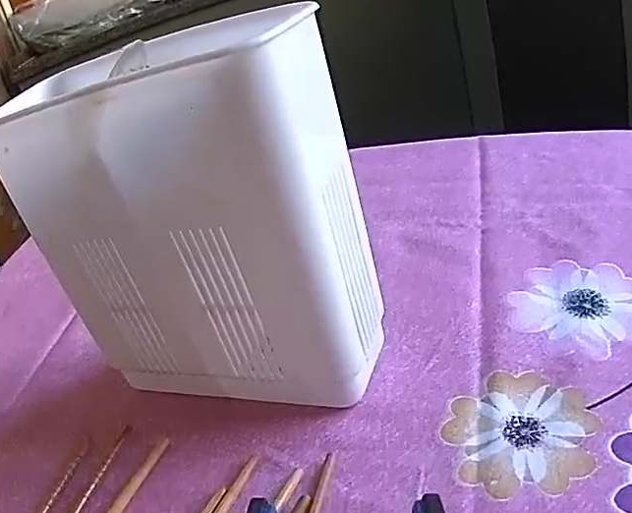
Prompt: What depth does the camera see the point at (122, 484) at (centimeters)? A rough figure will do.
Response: 25cm

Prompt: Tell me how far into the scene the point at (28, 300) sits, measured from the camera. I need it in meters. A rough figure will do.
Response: 0.43m

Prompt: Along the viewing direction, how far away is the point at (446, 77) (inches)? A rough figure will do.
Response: 70in

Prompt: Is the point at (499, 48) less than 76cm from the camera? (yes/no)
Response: No

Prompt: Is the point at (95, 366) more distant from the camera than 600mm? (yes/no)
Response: No

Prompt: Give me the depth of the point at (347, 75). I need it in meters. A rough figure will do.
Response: 1.75m

